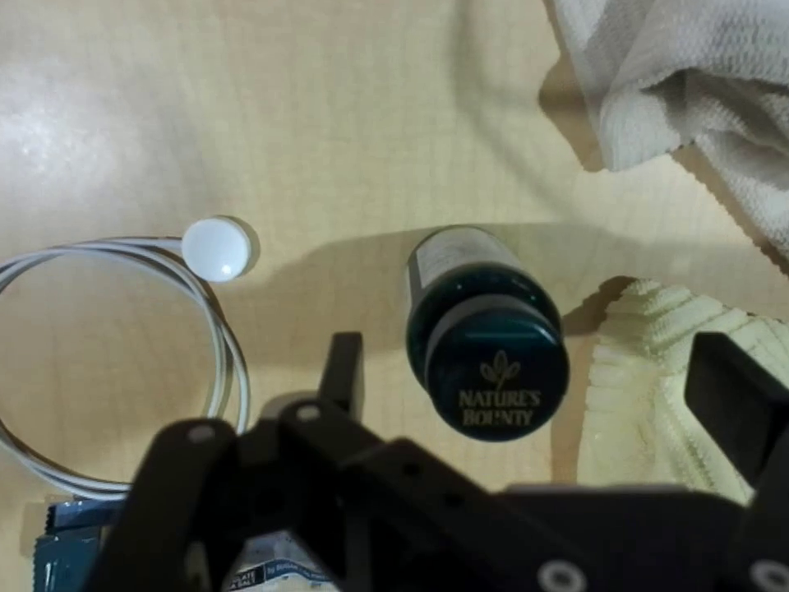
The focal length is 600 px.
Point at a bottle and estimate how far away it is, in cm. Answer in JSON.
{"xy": [483, 335], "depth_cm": 16.0}
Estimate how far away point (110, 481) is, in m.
0.289
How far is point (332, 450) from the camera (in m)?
0.103
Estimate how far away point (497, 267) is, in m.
0.185
